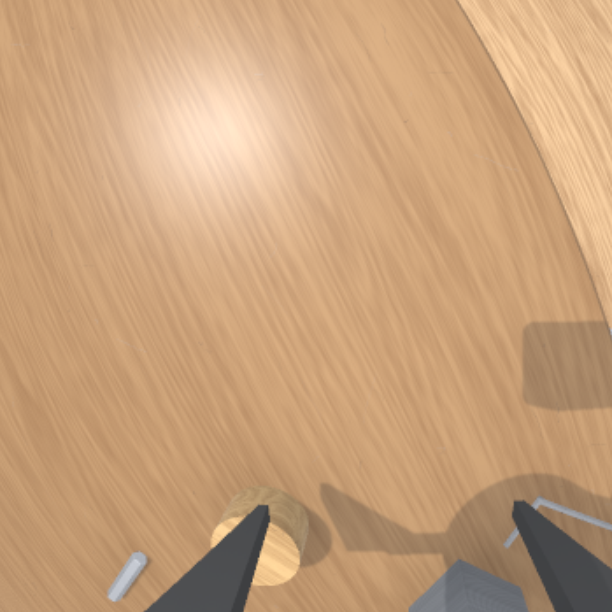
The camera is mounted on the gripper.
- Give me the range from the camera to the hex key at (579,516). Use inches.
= 7.0
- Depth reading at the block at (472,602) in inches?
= 6.5
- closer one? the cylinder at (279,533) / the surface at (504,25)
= cylinder at (279,533)
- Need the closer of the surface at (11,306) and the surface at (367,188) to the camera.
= surface at (367,188)
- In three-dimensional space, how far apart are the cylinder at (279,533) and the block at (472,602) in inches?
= 3.5
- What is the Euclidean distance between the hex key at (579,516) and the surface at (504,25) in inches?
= 34.1
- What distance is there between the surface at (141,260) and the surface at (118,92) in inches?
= 3.1
